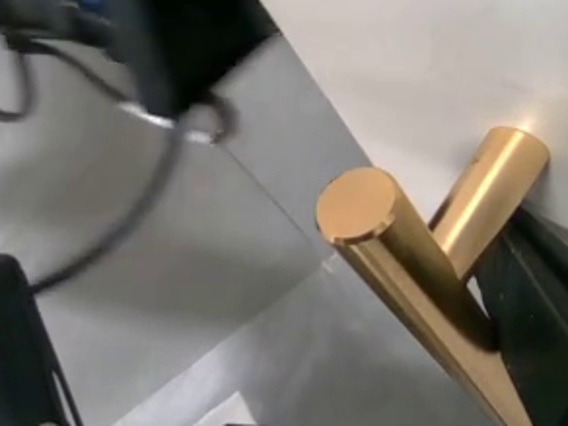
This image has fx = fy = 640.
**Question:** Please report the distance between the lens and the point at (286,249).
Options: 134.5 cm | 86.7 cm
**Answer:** 86.7 cm

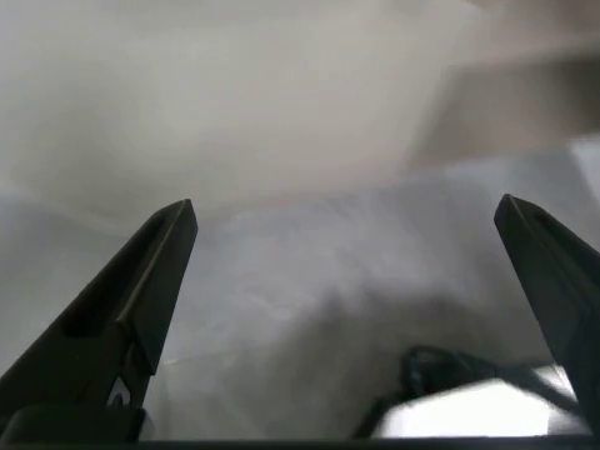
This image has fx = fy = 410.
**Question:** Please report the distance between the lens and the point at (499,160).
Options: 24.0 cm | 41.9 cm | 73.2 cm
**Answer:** 73.2 cm

